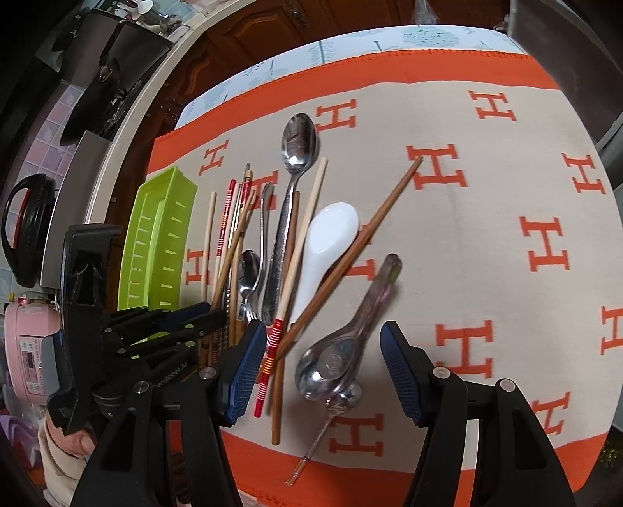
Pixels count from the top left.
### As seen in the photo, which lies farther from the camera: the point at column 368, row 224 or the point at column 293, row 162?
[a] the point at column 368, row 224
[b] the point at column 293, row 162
b

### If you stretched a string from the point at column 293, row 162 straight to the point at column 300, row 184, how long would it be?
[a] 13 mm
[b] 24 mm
b

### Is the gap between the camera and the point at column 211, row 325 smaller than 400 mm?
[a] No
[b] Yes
b

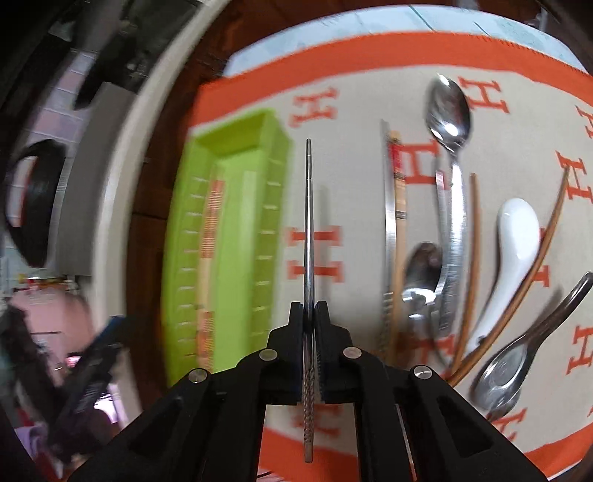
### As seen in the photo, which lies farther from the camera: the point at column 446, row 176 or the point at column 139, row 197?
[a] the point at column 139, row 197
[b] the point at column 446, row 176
a

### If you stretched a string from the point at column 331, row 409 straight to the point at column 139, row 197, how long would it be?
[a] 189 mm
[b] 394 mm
b

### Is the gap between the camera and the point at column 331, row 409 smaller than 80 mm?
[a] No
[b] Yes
a

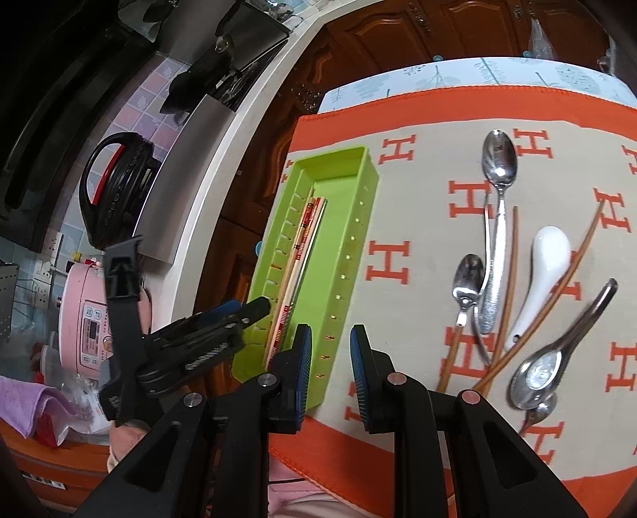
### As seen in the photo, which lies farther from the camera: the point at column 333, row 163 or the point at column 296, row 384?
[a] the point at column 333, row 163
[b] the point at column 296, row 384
a

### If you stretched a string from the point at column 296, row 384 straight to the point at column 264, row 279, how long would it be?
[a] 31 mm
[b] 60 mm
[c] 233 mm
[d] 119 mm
c

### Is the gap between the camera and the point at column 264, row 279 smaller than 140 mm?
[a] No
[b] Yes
a

